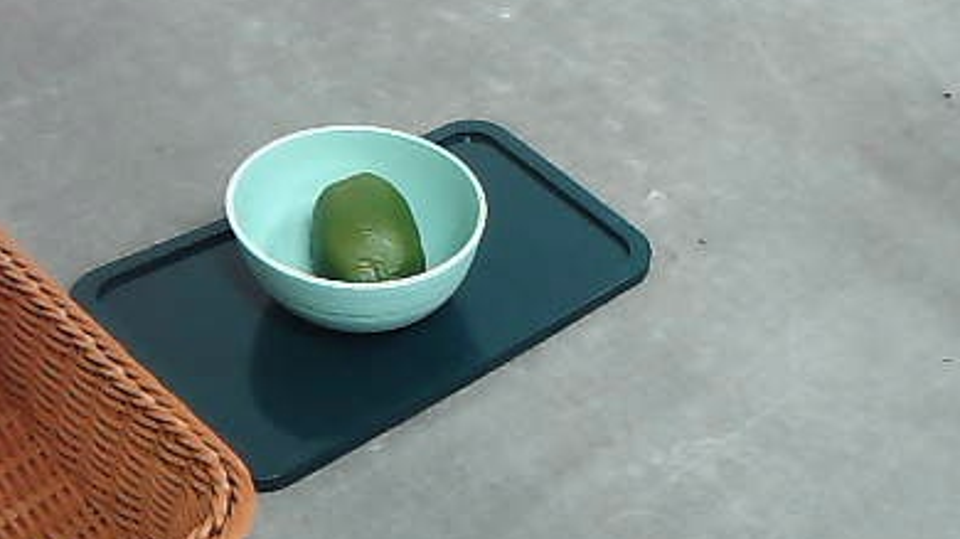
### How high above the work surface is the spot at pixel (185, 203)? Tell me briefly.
Its height is 0.0 cm.

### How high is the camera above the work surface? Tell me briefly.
The camera is at 40.6 cm.

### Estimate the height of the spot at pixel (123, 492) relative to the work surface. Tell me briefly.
Its height is 2.5 cm.

